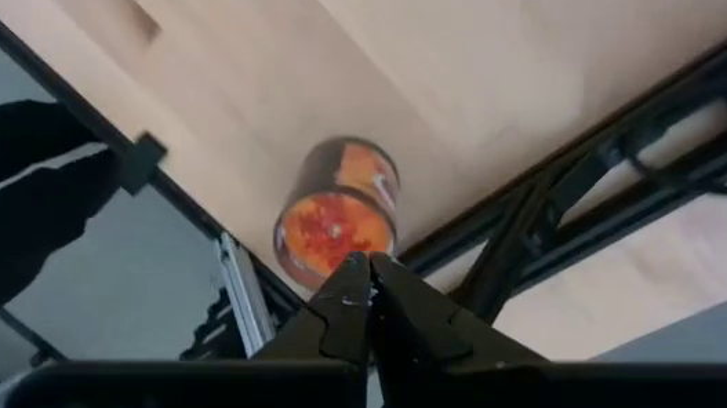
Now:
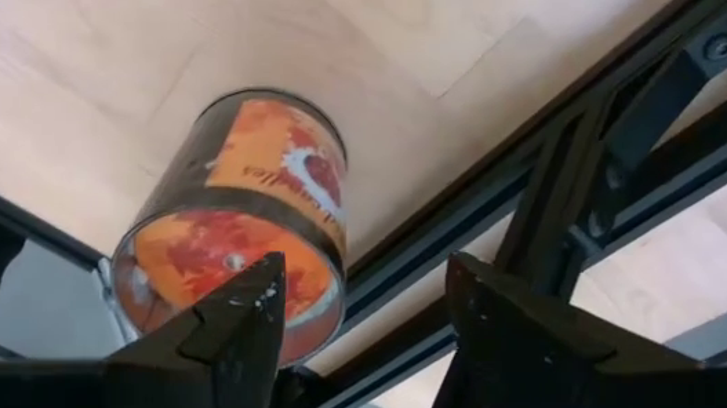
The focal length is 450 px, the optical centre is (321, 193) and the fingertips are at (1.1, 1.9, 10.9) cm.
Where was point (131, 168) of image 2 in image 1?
[264, 172]
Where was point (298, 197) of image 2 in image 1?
[379, 198]
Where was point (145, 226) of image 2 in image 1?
[294, 203]
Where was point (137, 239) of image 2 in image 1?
[288, 210]
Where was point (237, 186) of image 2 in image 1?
[350, 186]
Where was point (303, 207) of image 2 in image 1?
[380, 203]
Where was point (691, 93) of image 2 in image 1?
[595, 179]
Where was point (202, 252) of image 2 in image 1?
[318, 222]
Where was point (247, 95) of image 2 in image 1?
[347, 141]
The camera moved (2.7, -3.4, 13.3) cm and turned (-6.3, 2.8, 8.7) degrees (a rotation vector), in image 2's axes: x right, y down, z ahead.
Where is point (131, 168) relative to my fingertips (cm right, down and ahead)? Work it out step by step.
Same point in image 1: (264, 172)
Lens distortion: small
Without the rotation = (264, 172) rotated by (6.3, -2.8, -8.7) degrees = (234, 133)
Disparity in x = 234 - 131 = 103 px
Pixels from centre = 234 - 321 = -87 px
Depth = (focal length * move right - pixels from centre * move ahead) / disparity = (450 * 2.7 - (-87) * 13.3) / 103 = (1215 - (-1157.1)) / 103 = 2372.1 / 103 = 23.0 cm
Right of the camera = (x - centre x) * depth / focal length = (131 - 321) * 23.0 / 450 = -9.7 cm
Down from the camera = (y - centre y) * depth / focal length = (168 - 193) * 23.0 / 450 = -1.3 cm
From the fingertips = (right, down, depth) - fingertips = (-9.7, -1.3, 23.0) - (1.1, 1.9, 10.9) = (-10.8, -3.2, 12.1) cm
Between the fingers? no
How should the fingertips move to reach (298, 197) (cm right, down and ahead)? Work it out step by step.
Same point in image 1: (379, 198)
Lens distortion: small
Without the rotation = (379, 198) rotated by (6.3, -2.8, -8.7) degrees = (353, 141)
Disparity in y = 141 - 197 = -56 px
Pixels from centre = 141 - 193 = -52 px
Depth = (focal length * move down - pixels from centre * move ahead) / disparity = (450 * (-3.4) - (-52) * 13.3) / (-56) = (-1530 - (-691.6)) / (-56) = -838.4 / (-56) = 15.0 cm
Right of the camera = (x - centre x) * depth / focal length = (298 - 321) * 15.0 / 450 = -0.8 cm
Down from the camera = (y - centre y) * depth / focal length = (197 - 193) * 15.0 / 450 = 0.1 cm
From the fingertips = (right, down, depth) - fingertips = (-0.8, 0.1, 15.0) - (1.1, 1.9, 10.9) = (-1.9, -1.8, 4.1) cm
Between the fingers? no
